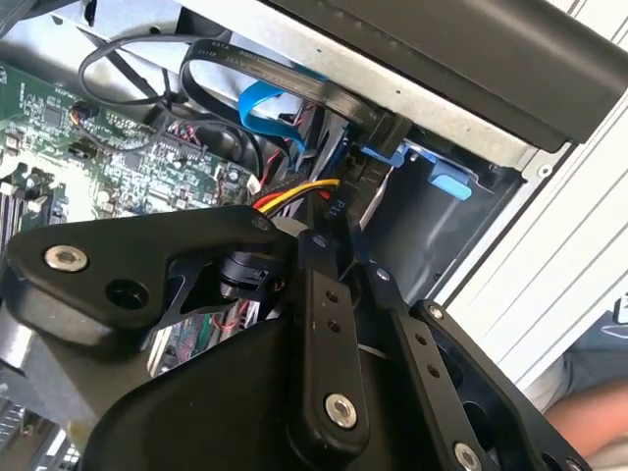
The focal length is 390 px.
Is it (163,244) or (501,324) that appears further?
(501,324)

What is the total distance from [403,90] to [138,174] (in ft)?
0.767

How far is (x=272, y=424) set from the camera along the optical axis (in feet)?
0.213

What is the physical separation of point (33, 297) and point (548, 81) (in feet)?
0.482

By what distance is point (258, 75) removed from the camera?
0.397 feet

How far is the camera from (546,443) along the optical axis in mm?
81

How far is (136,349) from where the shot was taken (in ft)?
0.223

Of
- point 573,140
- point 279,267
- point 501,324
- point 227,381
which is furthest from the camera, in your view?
point 501,324

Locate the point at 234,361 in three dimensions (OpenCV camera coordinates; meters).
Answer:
(-0.015, 0.024, 0.073)

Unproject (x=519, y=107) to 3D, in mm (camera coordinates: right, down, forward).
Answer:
(67, -42, 126)

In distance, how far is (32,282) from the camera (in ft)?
0.202

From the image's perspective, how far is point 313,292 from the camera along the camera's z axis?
0.090 m

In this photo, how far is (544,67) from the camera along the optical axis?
0.121 m

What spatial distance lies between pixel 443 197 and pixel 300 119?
0.275 feet

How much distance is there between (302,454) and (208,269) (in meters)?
0.055

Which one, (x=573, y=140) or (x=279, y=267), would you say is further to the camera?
(x=573, y=140)

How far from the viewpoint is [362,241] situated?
13.8 cm

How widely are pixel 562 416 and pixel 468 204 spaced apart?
722 mm

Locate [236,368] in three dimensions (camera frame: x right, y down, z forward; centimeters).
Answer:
(-1.4, 2.5, 7.1)

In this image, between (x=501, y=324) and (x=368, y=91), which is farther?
(x=501, y=324)

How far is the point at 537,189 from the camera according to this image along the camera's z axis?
14.2 centimetres

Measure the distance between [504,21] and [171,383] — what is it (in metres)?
0.131

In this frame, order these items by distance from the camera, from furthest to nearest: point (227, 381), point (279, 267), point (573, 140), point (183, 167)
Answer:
point (183, 167) > point (573, 140) > point (279, 267) > point (227, 381)
